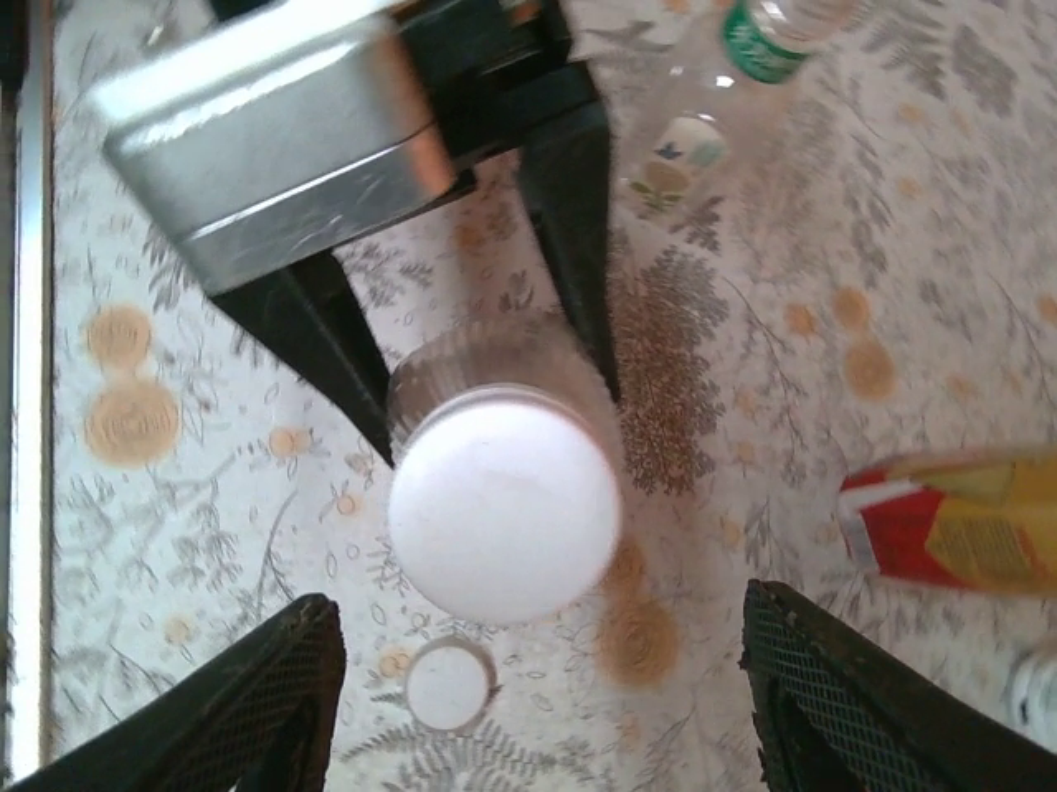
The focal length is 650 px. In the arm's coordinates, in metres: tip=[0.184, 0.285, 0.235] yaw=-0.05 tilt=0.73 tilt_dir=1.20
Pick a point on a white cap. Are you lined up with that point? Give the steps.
White cap: at (504, 504)
Going straight down, the gripper lands at: (526, 610)
Offset right in the picture ≈ -0.005 m
Offset up in the picture ≈ 0.017 m
Picture right, in the arm's axes = (cos(yaw), sin(yaw)) = (cos(-0.05), sin(-0.05)) = (0.999, -0.050)
Picture up, in the arm's axes = (-sin(yaw), cos(yaw)) = (0.050, 0.999)
Move = offset right · picture right + offset up · picture up = -0.005 · (0.999, -0.050) + 0.017 · (0.050, 0.999) = (-0.004, 0.017) m
Goal = tip + move = (0.184, 0.285) + (-0.004, 0.017) = (0.180, 0.302) m
Length of the move = √((-0.004)² + 0.017²) = 0.017 m
Lined up (within 0.02 m)? 0.017 < 0.02, so yes
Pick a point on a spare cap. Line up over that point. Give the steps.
Spare cap: at (450, 685)
Going straight down, the gripper lands at: (526, 610)
Offset right in the picture ≈ 0.016 m (as if seen from straight overhead; perspective puts the point's pixel left of the landing spot)
Offset up in the picture ≈ -0.054 m
Picture right, in the arm's axes = (cos(yaw), sin(yaw)) = (cos(-0.05), sin(-0.05)) = (0.999, -0.050)
Picture up, in the arm's axes = (-sin(yaw), cos(yaw)) = (0.050, 0.999)
Move = offset right · picture right + offset up · picture up = 0.016 · (0.999, -0.050) + (-0.054) · (0.050, 0.999) = (0.013, -0.055) m
Goal = tip + move = (0.184, 0.285) + (0.013, -0.055) = (0.197, 0.230) m
Length of the move = √(0.013² + (-0.055)²) = 0.057 m
Lined up to begin with (within 0.02 m)? 0.057 ≥ 0.02, so no
